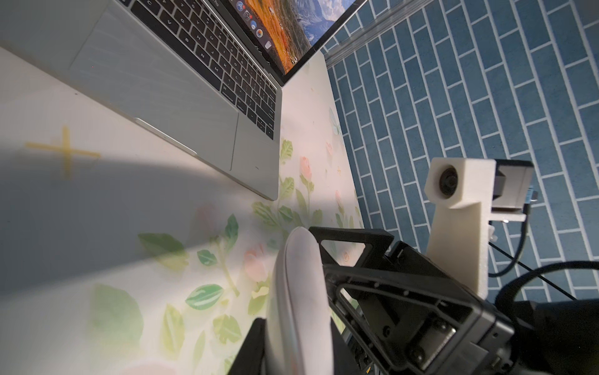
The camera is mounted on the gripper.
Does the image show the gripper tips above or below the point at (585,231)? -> below
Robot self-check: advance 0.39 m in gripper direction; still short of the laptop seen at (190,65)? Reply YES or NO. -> NO
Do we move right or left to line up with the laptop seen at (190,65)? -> left
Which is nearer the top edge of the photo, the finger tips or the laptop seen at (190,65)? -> the laptop seen at (190,65)
